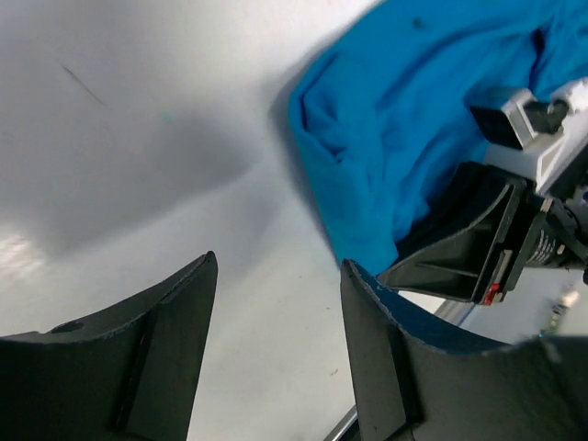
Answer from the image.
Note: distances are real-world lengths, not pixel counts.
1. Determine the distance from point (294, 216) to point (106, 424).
16.7 cm
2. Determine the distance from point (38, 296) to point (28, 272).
1.2 cm
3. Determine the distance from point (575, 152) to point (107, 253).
62.6 cm
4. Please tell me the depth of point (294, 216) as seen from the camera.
22.5 cm
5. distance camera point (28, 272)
14.6 cm
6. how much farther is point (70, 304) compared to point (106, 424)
9.2 cm
